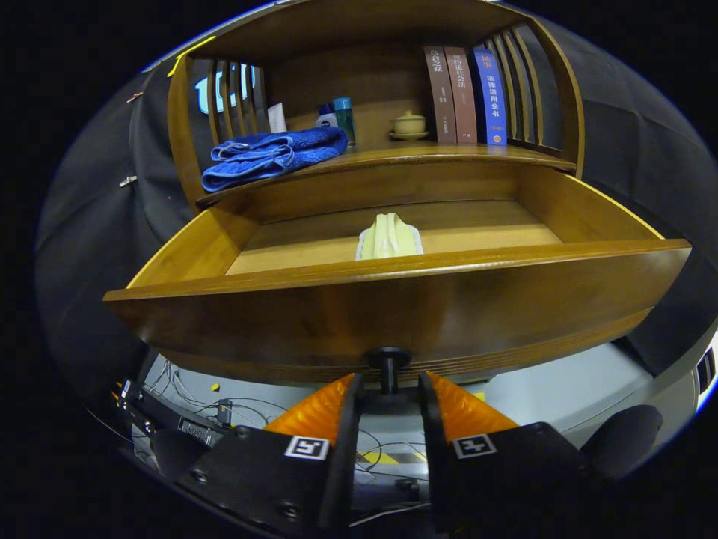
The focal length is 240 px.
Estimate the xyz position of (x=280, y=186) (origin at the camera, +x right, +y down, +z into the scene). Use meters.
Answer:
(-0.138, -0.164, 0.385)

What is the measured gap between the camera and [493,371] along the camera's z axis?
5.11 inches

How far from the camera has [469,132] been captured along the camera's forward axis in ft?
1.132

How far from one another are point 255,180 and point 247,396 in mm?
1027

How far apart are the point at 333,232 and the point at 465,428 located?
332 millimetres

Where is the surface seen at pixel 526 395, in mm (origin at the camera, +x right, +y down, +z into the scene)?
(581, 520, 607)

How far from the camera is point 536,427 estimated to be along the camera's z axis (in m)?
0.050

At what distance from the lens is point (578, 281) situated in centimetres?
9.4

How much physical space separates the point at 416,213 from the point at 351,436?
1.152 feet

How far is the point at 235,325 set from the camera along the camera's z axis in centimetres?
13.3

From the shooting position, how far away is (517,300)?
10.5cm

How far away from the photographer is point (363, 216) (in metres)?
0.385

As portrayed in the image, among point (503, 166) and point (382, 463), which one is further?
point (382, 463)

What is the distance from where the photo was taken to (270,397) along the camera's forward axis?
851 mm

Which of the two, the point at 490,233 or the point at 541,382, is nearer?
the point at 490,233

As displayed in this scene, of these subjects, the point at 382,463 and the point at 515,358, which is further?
the point at 382,463

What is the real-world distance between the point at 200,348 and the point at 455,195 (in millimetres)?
418
